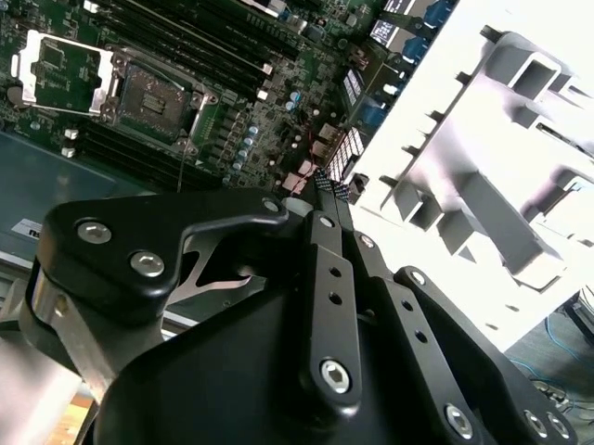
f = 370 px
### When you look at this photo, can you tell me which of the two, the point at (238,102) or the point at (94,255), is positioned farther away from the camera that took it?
The point at (238,102) is the farther one.

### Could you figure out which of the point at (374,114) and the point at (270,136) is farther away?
The point at (270,136), I'd say.

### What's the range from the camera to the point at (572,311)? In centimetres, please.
It's 110.4 centimetres away.

